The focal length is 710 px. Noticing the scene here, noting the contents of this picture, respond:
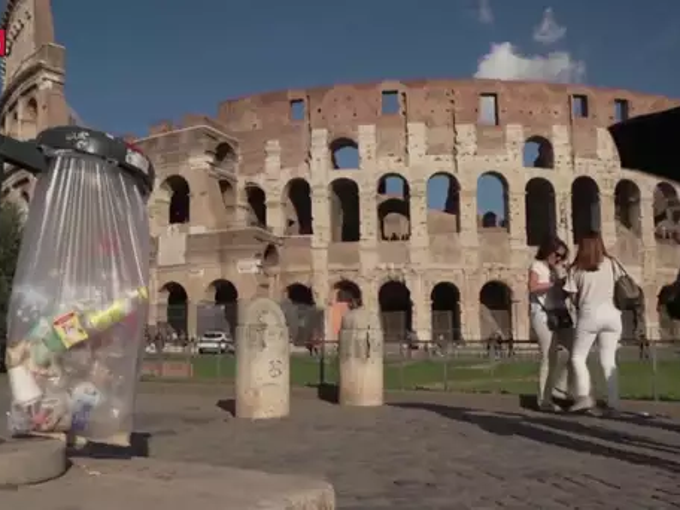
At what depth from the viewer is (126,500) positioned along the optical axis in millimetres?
2679

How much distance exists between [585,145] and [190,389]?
31.4 m

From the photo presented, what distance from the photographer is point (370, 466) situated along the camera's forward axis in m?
5.21

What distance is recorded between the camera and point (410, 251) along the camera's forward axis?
37409 millimetres

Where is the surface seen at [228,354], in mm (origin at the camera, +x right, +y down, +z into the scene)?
(-2789, 2489, 17663)

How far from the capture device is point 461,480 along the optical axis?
4.56 m

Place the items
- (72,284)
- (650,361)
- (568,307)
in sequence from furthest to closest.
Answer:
(650,361), (568,307), (72,284)

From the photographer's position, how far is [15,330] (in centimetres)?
394

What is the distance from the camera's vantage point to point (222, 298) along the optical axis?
126 feet

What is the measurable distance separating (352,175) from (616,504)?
34.8 m

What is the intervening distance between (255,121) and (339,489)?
36864 mm

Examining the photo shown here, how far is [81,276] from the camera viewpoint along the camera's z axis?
161 inches

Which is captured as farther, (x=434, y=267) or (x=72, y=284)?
(x=434, y=267)

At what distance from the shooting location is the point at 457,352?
18.5 m

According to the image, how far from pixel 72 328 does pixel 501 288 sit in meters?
38.2

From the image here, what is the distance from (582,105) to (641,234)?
310 inches

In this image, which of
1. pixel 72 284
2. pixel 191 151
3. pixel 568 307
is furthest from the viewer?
pixel 191 151

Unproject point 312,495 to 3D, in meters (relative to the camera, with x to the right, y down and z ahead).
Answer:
(-0.12, 1.01, 2.96)

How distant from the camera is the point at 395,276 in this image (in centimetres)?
3727

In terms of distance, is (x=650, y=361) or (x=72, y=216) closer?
(x=72, y=216)

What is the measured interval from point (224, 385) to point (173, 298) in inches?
1058

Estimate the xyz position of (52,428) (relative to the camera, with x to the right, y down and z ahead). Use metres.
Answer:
(-1.59, 0.96, 3.84)

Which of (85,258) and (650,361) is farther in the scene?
(650,361)
